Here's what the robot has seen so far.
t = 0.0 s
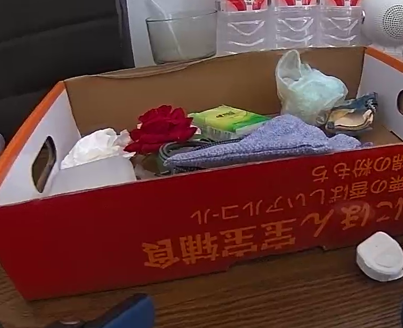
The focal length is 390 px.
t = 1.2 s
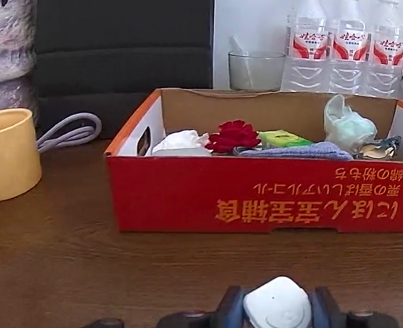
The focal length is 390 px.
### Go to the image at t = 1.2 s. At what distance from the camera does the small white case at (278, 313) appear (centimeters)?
12.4

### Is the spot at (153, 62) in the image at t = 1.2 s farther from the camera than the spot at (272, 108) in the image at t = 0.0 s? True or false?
true

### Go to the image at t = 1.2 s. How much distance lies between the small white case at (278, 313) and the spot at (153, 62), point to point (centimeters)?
45.0

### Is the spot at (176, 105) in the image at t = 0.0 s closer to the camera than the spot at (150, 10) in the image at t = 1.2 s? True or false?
true

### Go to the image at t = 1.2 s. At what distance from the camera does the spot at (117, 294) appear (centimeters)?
26.7

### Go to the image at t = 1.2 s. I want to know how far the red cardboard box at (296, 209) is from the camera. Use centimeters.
31.4

